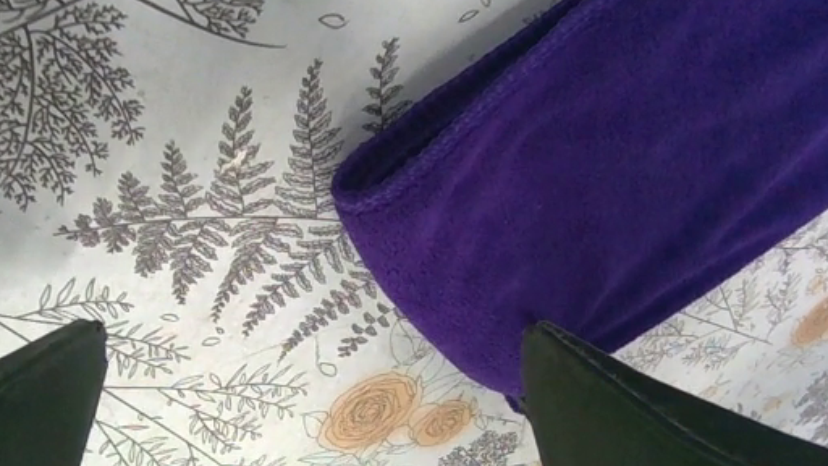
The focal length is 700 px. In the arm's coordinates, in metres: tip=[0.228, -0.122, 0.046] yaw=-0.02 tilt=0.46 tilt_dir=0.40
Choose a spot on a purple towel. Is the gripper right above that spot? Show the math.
Purple towel: at (760, 60)
Where the gripper would land: (244, 223)
Offset right in the picture ≈ 0.165 m
Offset up in the picture ≈ 0.019 m
Picture right, in the arm's axes = (cos(yaw), sin(yaw)) = (cos(-0.02), sin(-0.02)) = (1.000, -0.020)
Picture up, in the arm's axes = (-sin(yaw), cos(yaw)) = (0.020, 1.000)
Move = offset right × picture right + offset up × picture up = 0.165 × (1.000, -0.020) + 0.019 × (0.020, 1.000) = (0.165, 0.016) m
Target = tip + move = (0.228, -0.122) + (0.165, 0.016) = (0.393, -0.106) m
Distance to move = √(0.165² + 0.016²) = 0.166 m
Lined up (within 0.02 m)? 0.166 ≥ 0.02, so no
